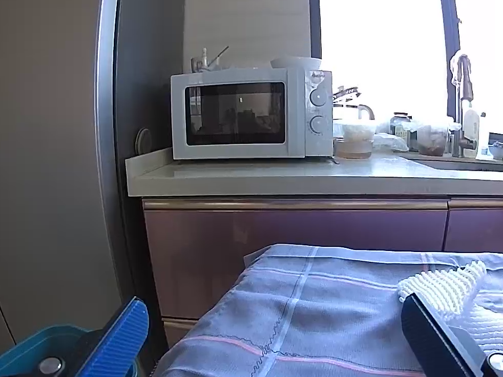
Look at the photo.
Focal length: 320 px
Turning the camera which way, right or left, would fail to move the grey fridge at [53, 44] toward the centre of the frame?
right
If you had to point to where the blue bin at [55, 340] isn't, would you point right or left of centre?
right
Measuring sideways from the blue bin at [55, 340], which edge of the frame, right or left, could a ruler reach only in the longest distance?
right
